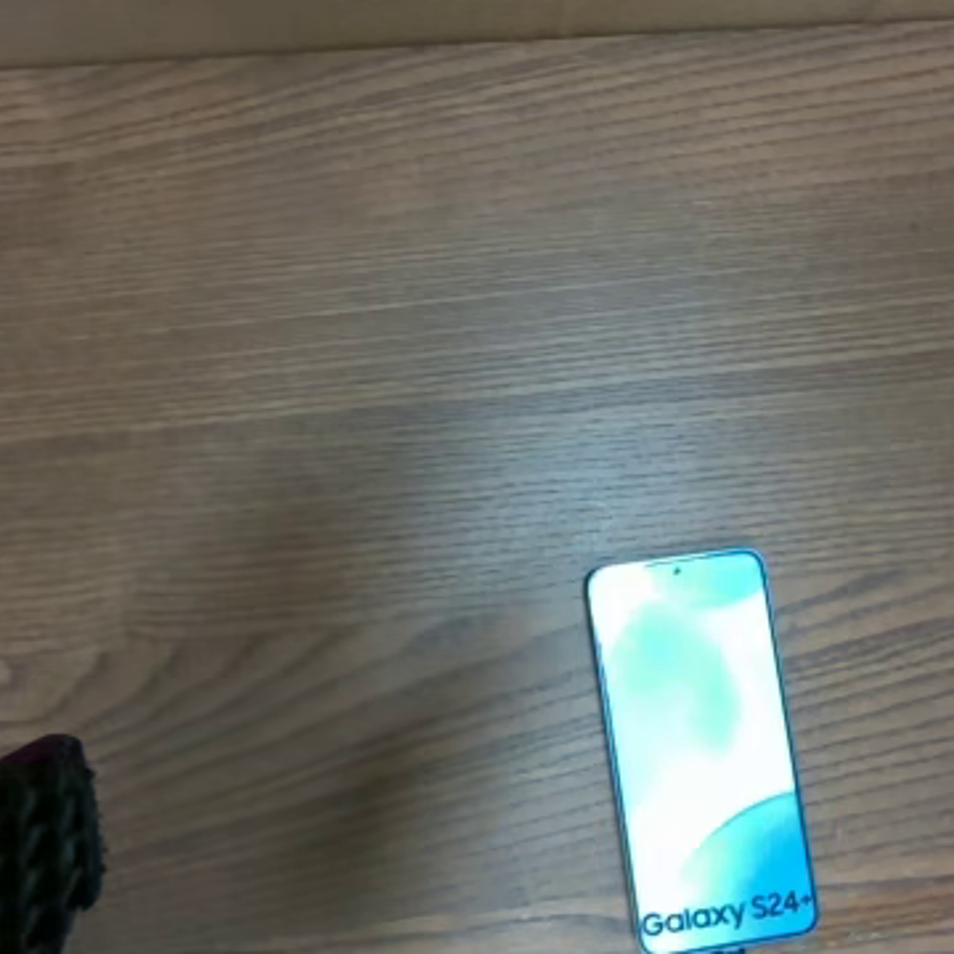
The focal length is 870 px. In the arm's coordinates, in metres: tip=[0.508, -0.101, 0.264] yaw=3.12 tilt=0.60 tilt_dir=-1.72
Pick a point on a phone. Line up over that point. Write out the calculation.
Phone: at (682, 608)
Spot straight below the gripper: (451, 644)
Gap right in the picture: about 0.095 m
Gap up in the picture: about 0.015 m
Picture right, in the arm's axes = (cos(yaw), sin(yaw)) = (cos(3.12), sin(3.12)) = (-1.000, 0.022)
Picture up, in the arm's axes = (-sin(yaw), cos(yaw)) = (-0.022, -1.000)
Move = gap right * picture right + gap up * picture up = 0.095 * (-1.000, 0.022) + 0.015 * (-0.022, -1.000) = (-0.095, -0.013) m
Goal = tip + move = (0.508, -0.101) + (-0.095, -0.013) = (0.413, -0.114) m
Length of the move = sqrt((-0.095)^2 + (-0.013)^2) = 0.096 m
Lined up before the move (within 0.02 m)? 0.096 >= 0.02, so no
